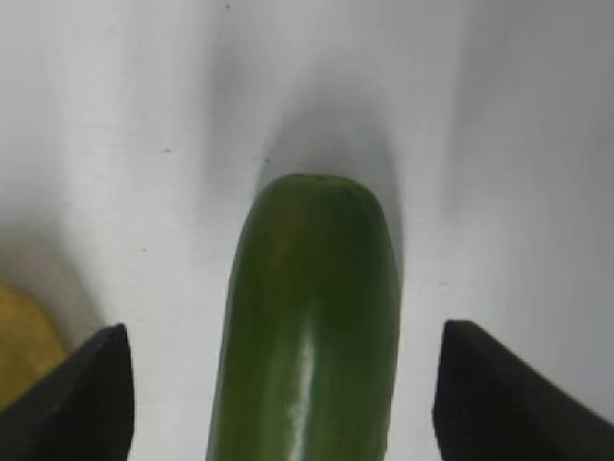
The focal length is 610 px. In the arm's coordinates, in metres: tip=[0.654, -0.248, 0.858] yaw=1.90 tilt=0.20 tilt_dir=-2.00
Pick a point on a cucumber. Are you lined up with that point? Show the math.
Cucumber: at (295, 451)
Going straight down, the gripper lands at: (294, 324)
Error right in the picture ≈ 0.001 m
Error up in the picture ≈ -0.030 m
Picture right, in the arm's axes = (cos(yaw), sin(yaw)) = (cos(1.90), sin(1.90)) = (-0.323, 0.946)
Picture up, in the arm's axes = (-sin(yaw), cos(yaw)) = (-0.946, -0.323)
Move = error right · picture right + error up · picture up = 0.001 · (-0.323, 0.946) + (-0.030) · (-0.946, -0.323) = (0.028, 0.011) m
Goal = tip + move = (0.654, -0.248) + (0.028, 0.011) = (0.682, -0.237) m
Distance to move = √(0.028² + 0.011²) = 0.030 m
Lined up (within 0.02 m)? 0.030 ≥ 0.02, so no
